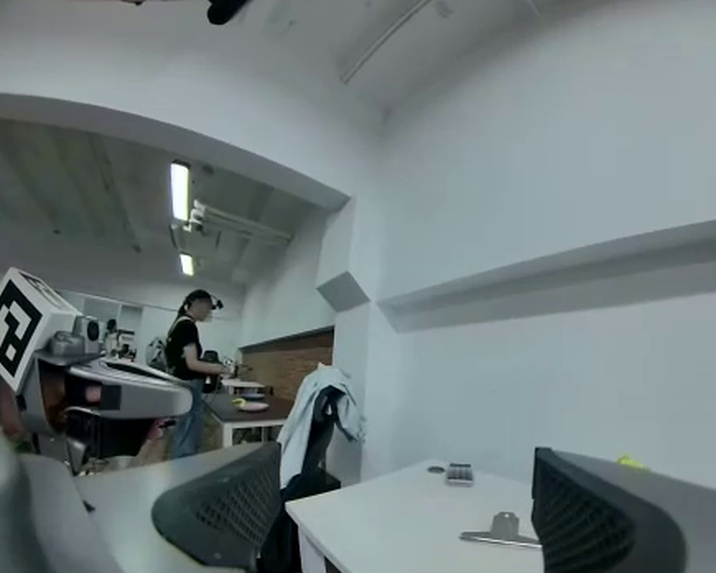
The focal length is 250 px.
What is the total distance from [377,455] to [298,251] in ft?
8.289

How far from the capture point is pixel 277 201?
11.118ft

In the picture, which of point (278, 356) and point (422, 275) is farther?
point (278, 356)

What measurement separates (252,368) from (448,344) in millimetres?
4416

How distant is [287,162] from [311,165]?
14.9 cm

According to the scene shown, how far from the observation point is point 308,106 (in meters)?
1.549

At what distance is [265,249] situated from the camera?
15.072 feet

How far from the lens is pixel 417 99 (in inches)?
64.47

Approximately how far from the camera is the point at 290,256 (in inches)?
133.39

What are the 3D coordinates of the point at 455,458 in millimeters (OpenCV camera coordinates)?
(398, 737, 845)

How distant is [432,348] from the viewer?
113.9cm

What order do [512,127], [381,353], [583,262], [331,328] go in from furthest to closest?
[331,328] > [381,353] > [512,127] > [583,262]

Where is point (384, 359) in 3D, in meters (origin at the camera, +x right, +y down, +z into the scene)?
(0.136, 0.395, 1.293)

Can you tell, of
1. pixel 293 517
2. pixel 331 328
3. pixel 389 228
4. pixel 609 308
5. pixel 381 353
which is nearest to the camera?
pixel 293 517

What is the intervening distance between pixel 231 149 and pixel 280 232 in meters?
2.304

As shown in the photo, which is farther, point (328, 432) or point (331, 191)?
point (331, 191)

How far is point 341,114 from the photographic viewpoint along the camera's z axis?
5.559 ft

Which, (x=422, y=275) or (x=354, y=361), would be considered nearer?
(x=422, y=275)

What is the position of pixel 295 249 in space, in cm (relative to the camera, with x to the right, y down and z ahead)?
(-80.9, -48.4, 326.5)

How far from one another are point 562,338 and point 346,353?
1.120 m

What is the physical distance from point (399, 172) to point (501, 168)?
76.5cm

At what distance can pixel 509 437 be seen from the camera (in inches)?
27.07

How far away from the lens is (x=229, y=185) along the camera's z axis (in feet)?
10.558
